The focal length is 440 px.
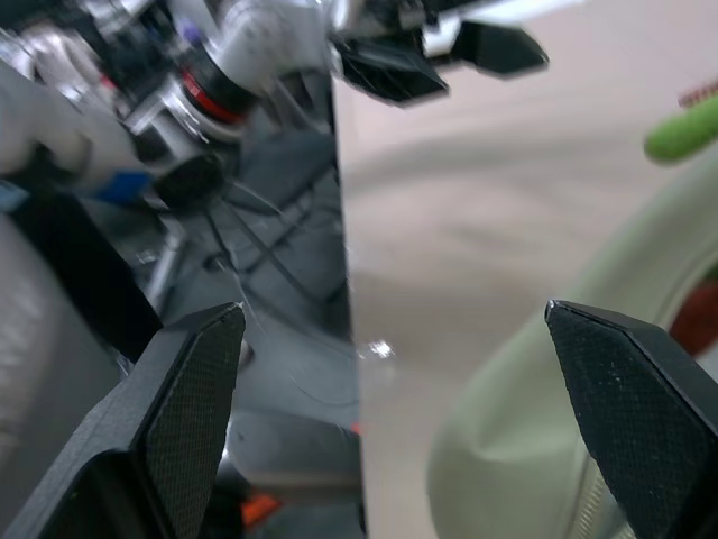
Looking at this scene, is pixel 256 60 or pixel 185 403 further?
pixel 256 60

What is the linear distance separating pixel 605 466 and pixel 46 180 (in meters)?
0.334

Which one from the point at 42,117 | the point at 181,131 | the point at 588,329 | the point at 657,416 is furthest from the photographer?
the point at 181,131

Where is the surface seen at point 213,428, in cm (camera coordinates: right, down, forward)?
(-2.5, 2.8, 7.9)

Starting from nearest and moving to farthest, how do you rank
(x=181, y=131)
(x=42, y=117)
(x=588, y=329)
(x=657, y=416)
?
1. (x=657, y=416)
2. (x=588, y=329)
3. (x=42, y=117)
4. (x=181, y=131)

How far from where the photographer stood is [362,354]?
1.113ft

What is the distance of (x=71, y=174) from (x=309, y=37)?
0.613ft

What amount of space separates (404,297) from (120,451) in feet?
1.052

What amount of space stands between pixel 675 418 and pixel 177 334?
3.06 inches

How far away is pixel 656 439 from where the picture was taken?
0.217 feet

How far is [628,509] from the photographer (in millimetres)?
74

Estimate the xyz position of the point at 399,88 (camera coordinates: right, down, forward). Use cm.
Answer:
(2.8, -11.2, 27.4)

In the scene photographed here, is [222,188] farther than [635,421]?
Yes

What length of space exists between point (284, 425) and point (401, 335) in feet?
0.709

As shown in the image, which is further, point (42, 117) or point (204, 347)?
point (42, 117)

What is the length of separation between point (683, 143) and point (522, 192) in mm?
237

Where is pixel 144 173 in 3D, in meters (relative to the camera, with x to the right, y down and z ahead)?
(-0.163, -0.075, 0.344)

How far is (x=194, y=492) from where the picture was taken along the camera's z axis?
70 millimetres

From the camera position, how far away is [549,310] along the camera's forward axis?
10.4 cm

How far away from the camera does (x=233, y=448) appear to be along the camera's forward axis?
441 mm

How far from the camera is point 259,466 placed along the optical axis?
1.451 ft

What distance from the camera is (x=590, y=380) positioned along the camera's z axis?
3.35 inches

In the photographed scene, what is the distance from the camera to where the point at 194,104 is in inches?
13.40
